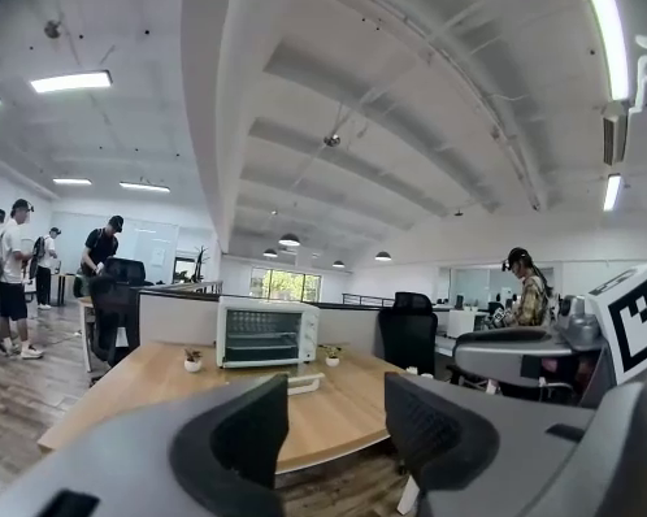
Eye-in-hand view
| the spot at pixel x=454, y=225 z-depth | 5.06 meters |
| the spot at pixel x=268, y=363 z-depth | 0.72 meters |
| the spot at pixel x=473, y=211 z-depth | 4.62 meters |
